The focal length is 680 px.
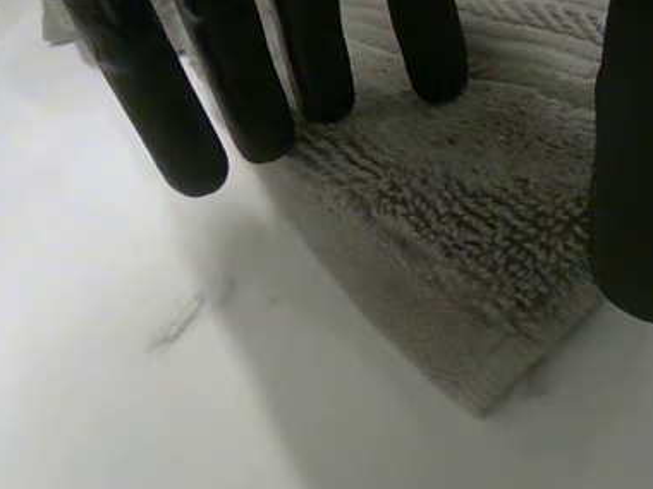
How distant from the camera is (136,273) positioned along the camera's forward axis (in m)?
0.195

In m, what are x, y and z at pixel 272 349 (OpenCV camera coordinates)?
(-0.011, 0.023, 0.149)

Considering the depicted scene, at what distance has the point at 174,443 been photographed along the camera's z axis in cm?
14.6

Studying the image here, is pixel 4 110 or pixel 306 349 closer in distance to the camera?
pixel 306 349

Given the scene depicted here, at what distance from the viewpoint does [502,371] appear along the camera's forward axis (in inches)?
4.66

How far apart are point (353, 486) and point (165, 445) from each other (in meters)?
0.047

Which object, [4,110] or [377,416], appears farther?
[4,110]

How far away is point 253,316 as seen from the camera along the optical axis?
6.25 inches

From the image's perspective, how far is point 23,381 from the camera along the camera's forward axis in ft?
0.623

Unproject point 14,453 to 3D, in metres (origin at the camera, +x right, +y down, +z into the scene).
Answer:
(-0.074, 0.050, 0.170)

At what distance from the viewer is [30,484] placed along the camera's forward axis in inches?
6.31

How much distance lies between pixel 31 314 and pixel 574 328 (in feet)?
0.529

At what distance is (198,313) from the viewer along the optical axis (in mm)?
169

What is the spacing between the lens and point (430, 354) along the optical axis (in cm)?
12.8

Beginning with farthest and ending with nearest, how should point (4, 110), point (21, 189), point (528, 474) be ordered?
point (4, 110) > point (21, 189) > point (528, 474)

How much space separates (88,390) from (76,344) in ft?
0.066

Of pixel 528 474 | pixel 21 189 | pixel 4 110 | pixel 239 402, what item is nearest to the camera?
pixel 528 474

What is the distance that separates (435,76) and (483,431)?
0.089m

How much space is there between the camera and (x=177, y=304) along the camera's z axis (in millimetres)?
176

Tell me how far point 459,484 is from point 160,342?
87 mm

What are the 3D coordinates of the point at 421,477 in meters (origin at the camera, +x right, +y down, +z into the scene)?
(0.016, 0.040, 0.115)
